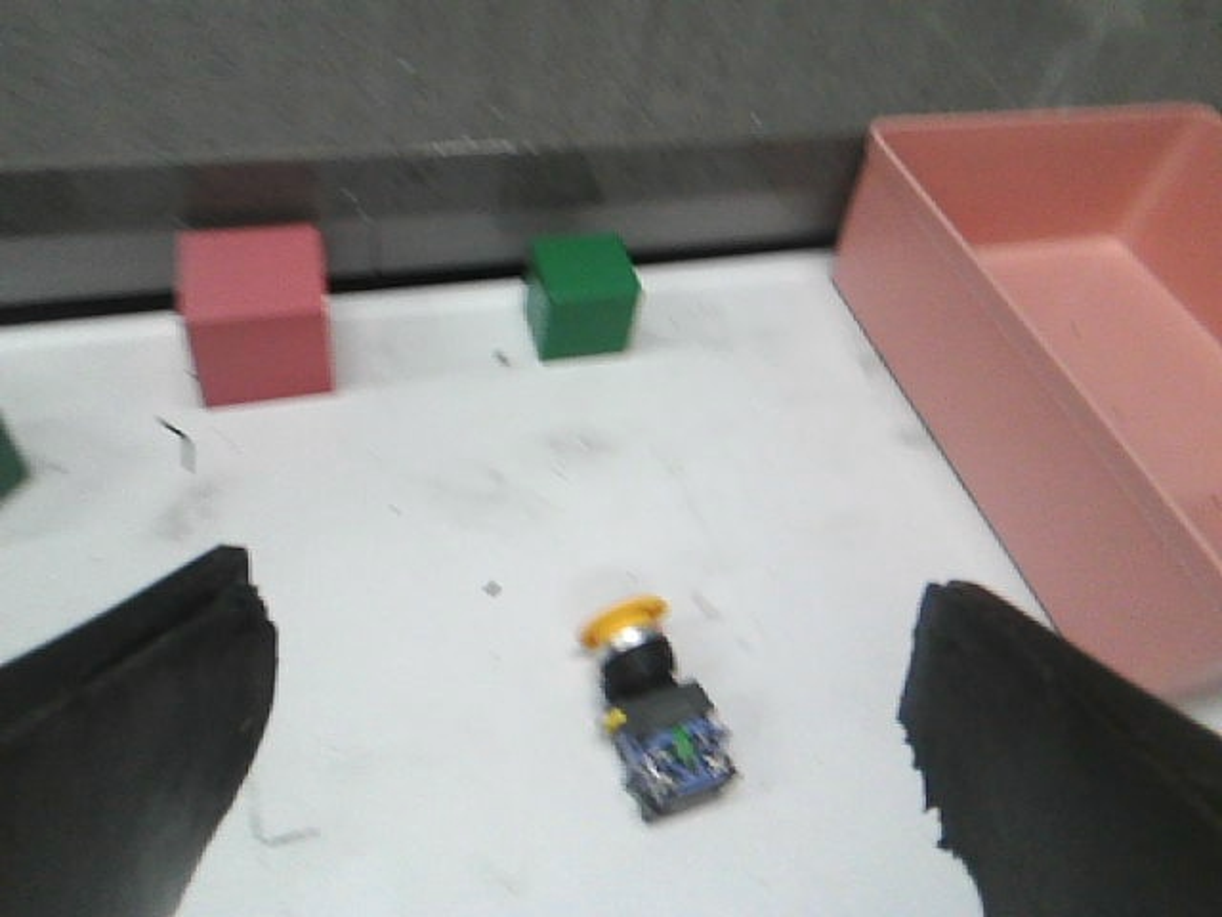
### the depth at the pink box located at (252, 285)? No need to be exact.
42 centimeters.

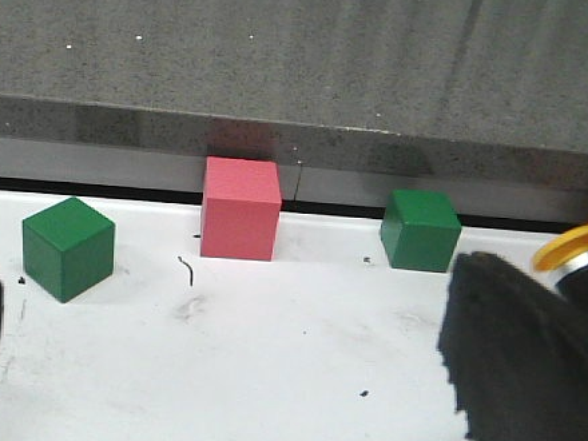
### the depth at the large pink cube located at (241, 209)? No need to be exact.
51 centimeters.

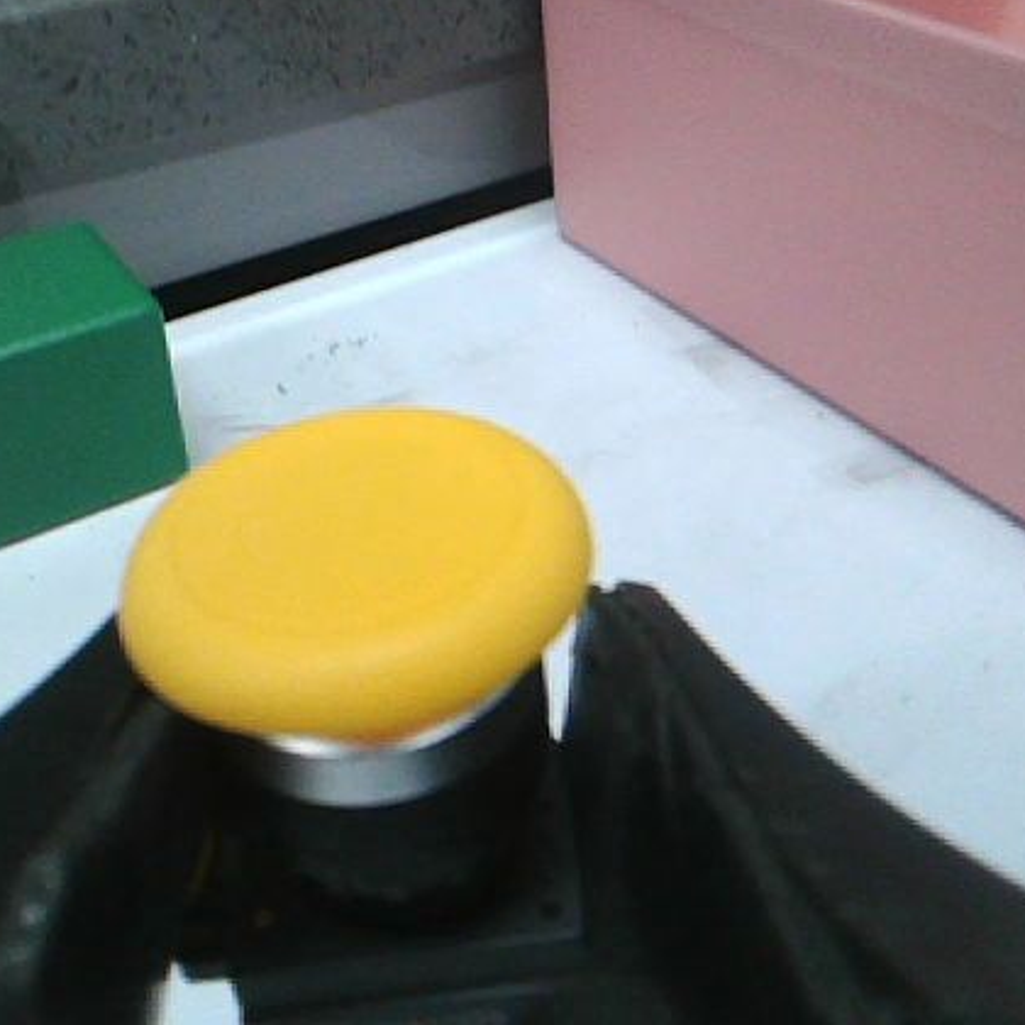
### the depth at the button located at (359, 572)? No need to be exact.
9 centimeters.

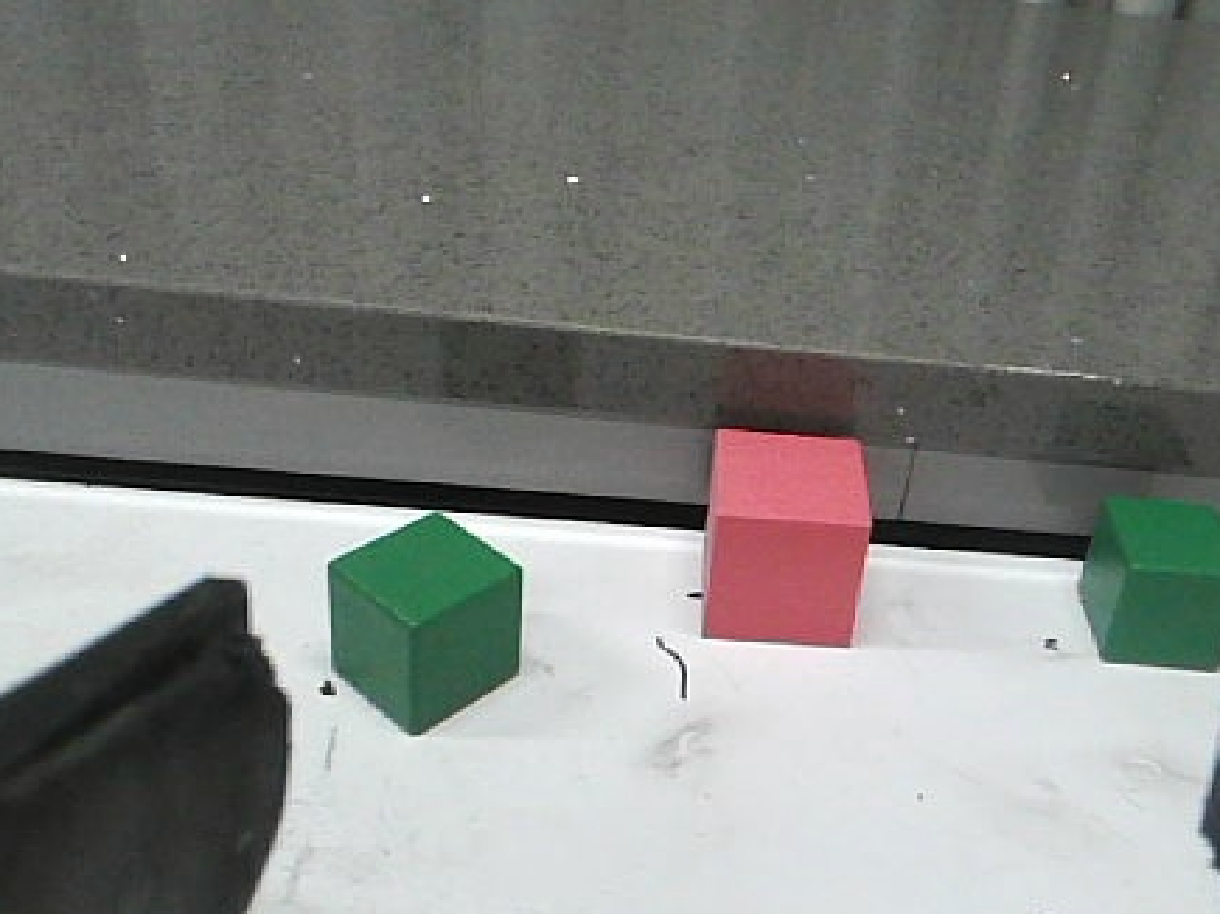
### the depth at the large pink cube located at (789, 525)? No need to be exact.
51 centimeters.

